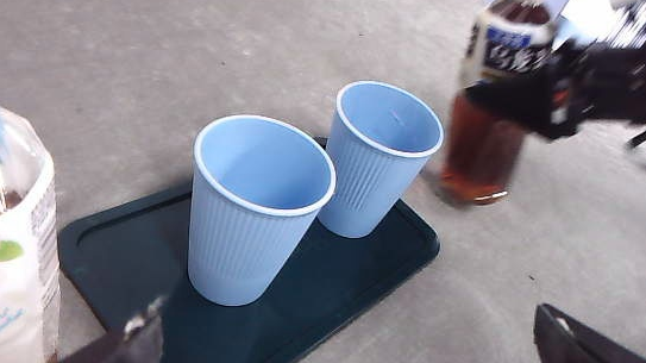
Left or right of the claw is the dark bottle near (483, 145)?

Pretty sure it's right.

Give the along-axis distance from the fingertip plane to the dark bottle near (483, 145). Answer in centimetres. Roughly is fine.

38 cm.

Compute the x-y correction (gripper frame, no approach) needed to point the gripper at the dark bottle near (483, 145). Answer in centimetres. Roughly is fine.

Shift 12 cm right and 6 cm down.

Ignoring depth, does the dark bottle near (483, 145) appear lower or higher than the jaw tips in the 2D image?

The dark bottle near (483, 145) is higher in the 2D image.

